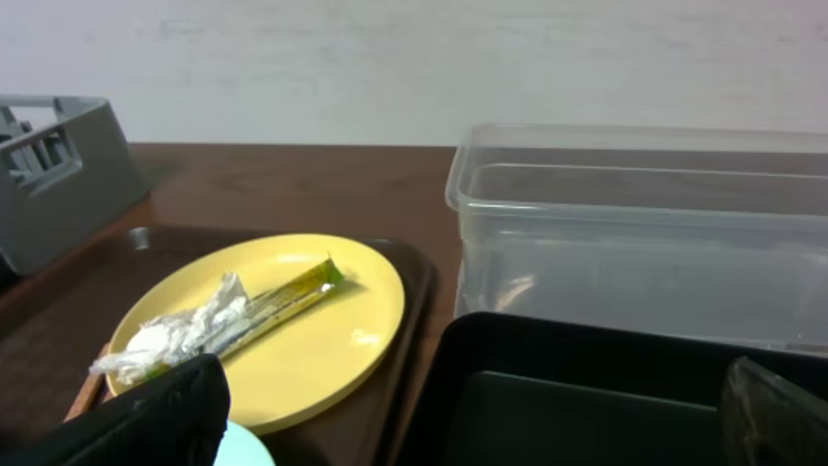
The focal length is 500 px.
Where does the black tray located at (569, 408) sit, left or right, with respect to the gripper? In this image, the black tray located at (569, 408) sits on the gripper's right.
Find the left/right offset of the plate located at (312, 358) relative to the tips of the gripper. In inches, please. Laterally, the plate located at (312, 358) lies away from the gripper tips by 3.9 inches to the left.
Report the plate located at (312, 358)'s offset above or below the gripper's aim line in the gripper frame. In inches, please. For the arm to point straight at the plate located at (312, 358), its up/down shift in the end effector's frame is 5.6 inches down.
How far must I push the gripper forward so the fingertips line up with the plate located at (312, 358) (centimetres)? The plate located at (312, 358) lies ahead of the gripper tips, along the gripper axis, by 18.0 centimetres.
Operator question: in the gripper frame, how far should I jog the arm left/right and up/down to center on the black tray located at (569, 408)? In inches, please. To line the gripper up with the black tray located at (569, 408) in its own frame, it should move 2.3 inches to the right and 5.8 inches down.
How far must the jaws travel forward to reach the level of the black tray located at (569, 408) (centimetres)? To be level with the black tray located at (569, 408), the gripper must still advance 14.4 centimetres.
